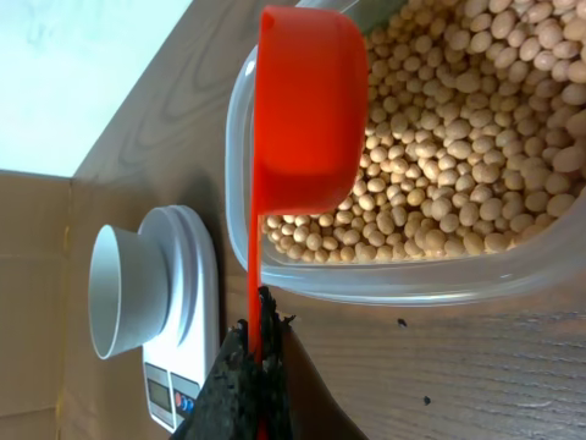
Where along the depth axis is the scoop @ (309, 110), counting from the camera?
About 3.8 in from the camera.
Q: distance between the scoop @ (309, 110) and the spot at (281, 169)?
Approximately 0.6 in.
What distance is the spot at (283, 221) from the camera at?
About 7.4 in from the camera.
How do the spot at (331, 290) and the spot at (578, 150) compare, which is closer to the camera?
The spot at (578, 150) is closer to the camera.
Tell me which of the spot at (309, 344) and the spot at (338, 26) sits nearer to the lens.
It looks like the spot at (338, 26) is nearer.
